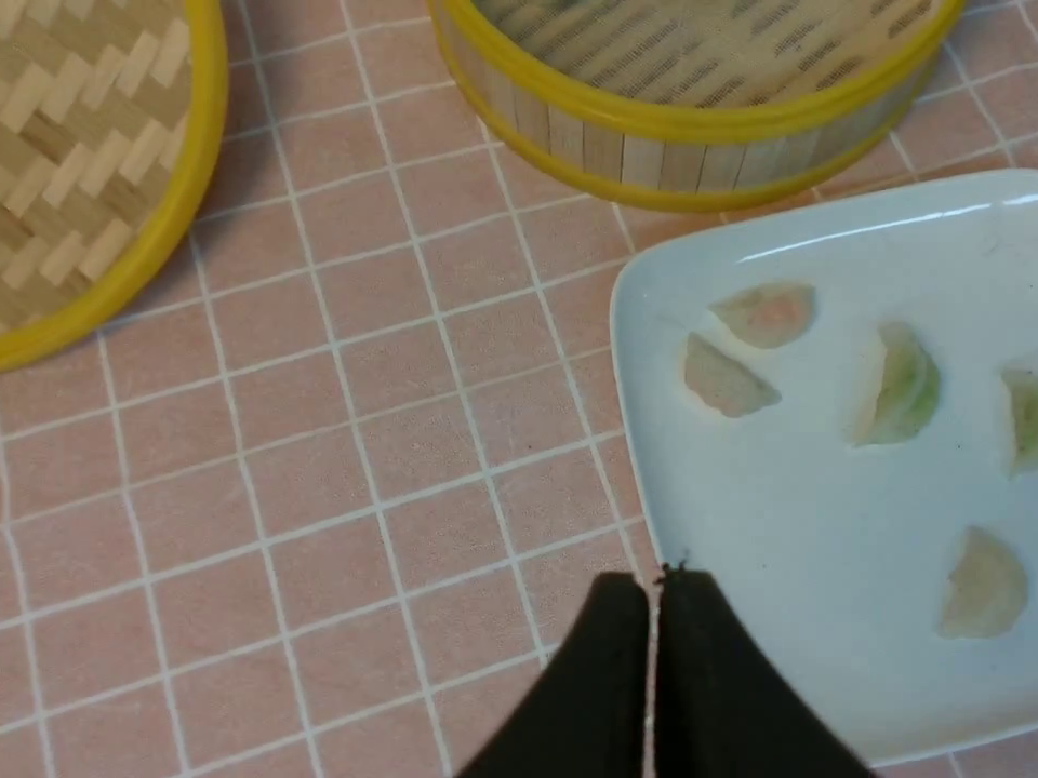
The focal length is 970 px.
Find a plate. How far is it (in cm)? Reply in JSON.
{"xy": [821, 522], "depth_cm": 41.6}
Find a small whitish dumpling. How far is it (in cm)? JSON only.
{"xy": [768, 311], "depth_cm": 44.3}
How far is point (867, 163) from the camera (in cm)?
47.9
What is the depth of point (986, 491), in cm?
42.6
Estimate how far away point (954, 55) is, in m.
0.502
